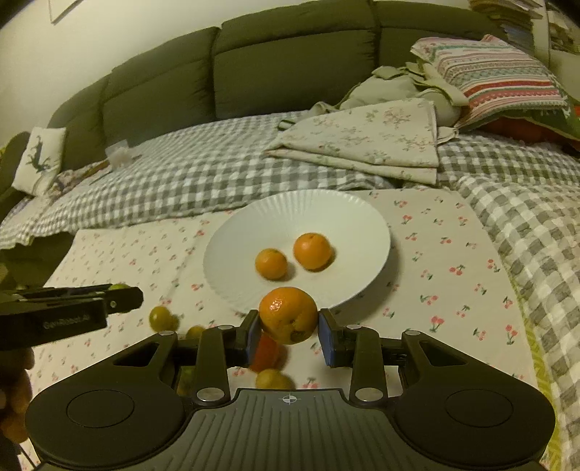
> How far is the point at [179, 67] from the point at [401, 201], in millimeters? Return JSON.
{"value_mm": 967}
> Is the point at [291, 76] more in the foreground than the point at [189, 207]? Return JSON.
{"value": false}
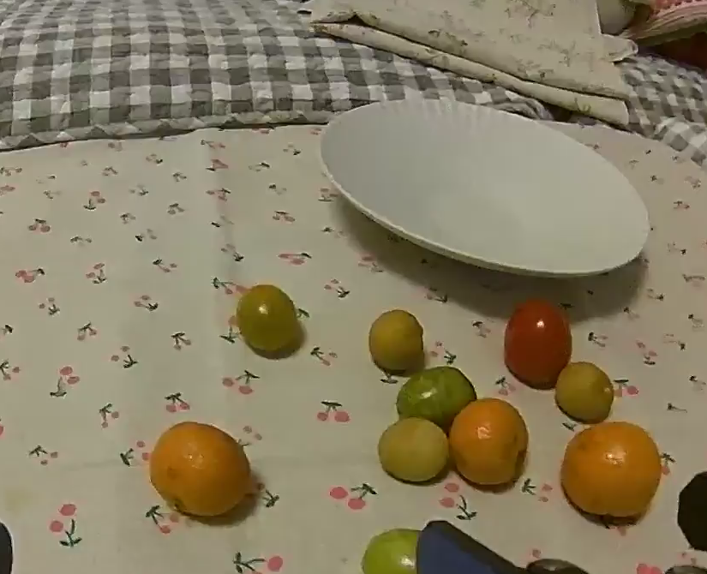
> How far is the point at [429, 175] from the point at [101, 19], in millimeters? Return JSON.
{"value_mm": 324}
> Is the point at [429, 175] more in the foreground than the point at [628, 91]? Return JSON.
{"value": true}
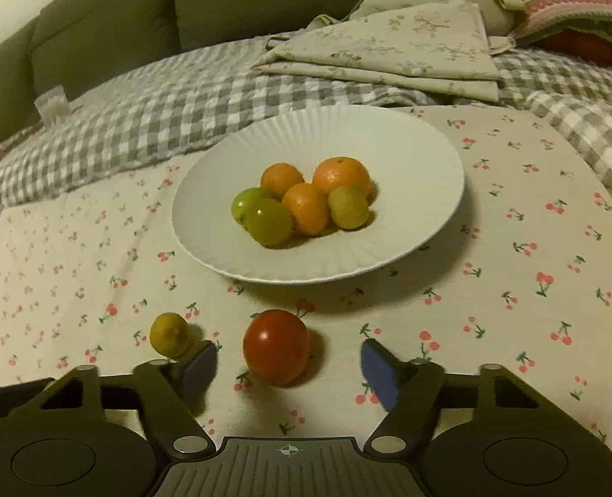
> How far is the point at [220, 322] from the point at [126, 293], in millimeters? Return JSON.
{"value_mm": 94}
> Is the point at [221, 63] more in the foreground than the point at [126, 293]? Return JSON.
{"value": false}
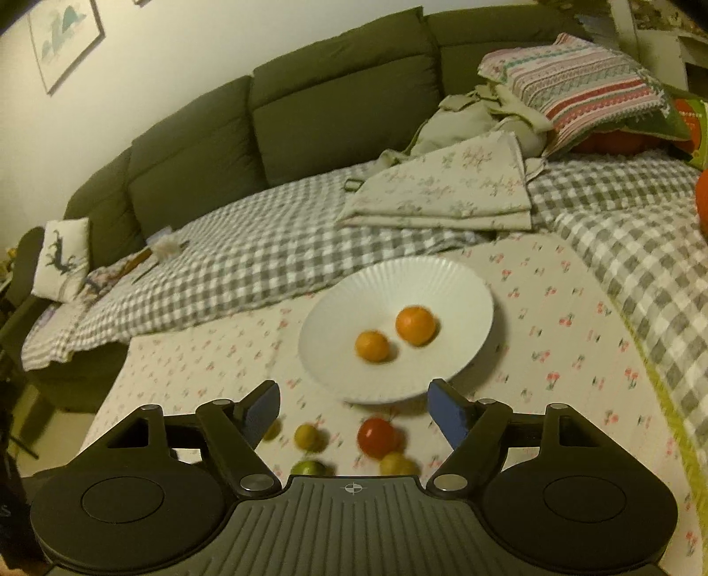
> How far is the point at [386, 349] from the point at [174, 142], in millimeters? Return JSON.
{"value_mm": 1099}
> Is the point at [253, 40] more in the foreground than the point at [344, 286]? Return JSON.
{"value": false}
